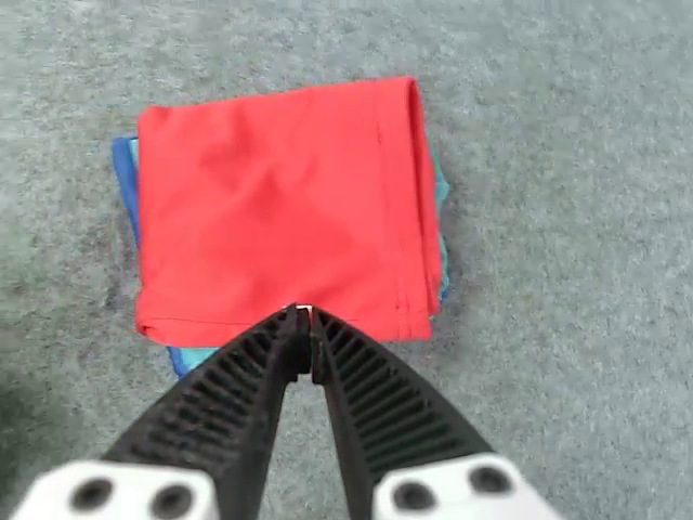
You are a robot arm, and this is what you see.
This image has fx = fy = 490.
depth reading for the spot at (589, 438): 0.348 m.
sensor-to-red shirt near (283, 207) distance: 0.271 m.
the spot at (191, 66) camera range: 0.328 m.
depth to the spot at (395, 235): 0.272 m.
